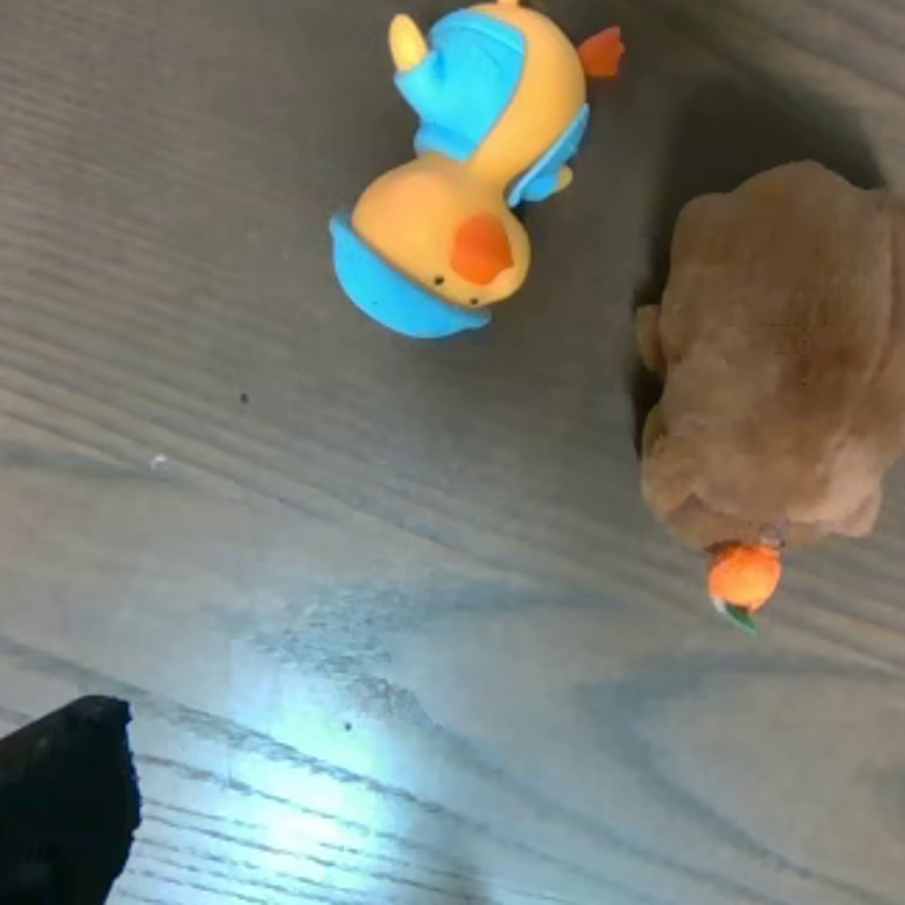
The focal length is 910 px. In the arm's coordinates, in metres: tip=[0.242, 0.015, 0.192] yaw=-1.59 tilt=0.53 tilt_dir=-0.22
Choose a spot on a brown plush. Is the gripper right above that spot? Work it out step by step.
Brown plush: at (800, 342)
Going straight down, the gripper lands at: (476, 570)
Gap right in the image ≈ 0.076 m
Gap up in the image ≈ 0.064 m
Image right, in the arm's axes = (cos(yaw), sin(yaw)) = (cos(-1.59), sin(-1.59)) = (-0.019, -1.000)
Image up, in the arm's axes = (-sin(yaw), cos(yaw)) = (1.000, -0.019)
Move = gap right × image right + gap up × image up = 0.076 × (-0.019, -1.000) + 0.064 × (1.000, -0.019) = (0.063, -0.077) m
New position = tip + move = (0.242, 0.015) + (0.063, -0.077) = (0.305, -0.062) m
Distance to move = √(0.063² + (-0.077)²) = 0.099 m
Lined up (within 0.02 m)? 0.099 ≥ 0.02, so no
